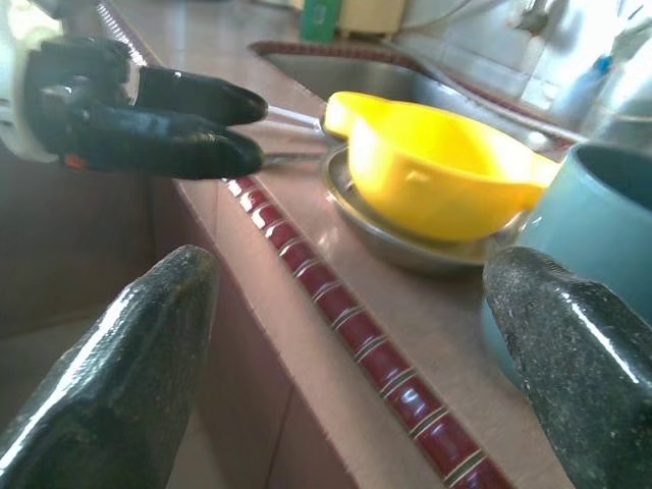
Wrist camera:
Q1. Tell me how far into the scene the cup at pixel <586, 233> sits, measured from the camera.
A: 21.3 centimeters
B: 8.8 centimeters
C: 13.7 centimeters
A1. C

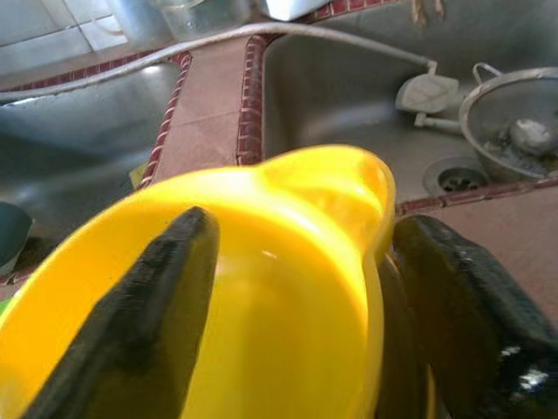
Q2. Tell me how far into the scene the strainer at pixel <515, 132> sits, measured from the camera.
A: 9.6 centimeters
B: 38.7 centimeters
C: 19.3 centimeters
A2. B

